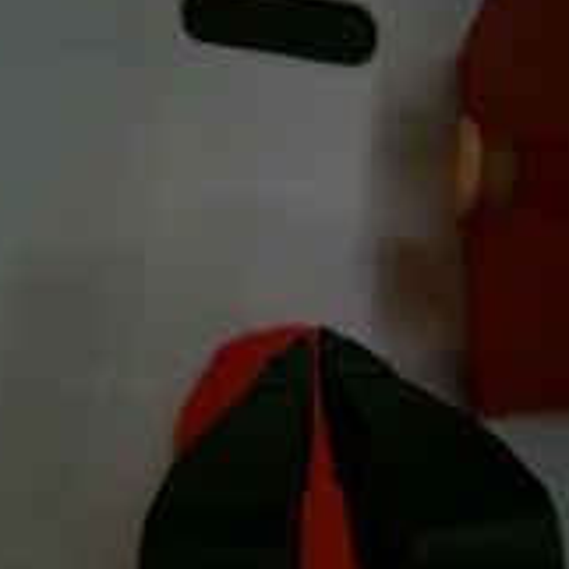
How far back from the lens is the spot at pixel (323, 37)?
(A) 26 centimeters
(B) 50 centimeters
A

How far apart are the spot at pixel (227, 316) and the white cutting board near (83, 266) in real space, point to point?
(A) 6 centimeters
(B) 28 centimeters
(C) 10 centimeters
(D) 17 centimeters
A

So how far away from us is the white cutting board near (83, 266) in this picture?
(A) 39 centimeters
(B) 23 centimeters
B

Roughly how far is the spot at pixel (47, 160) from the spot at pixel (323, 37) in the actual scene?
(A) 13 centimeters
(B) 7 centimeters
A

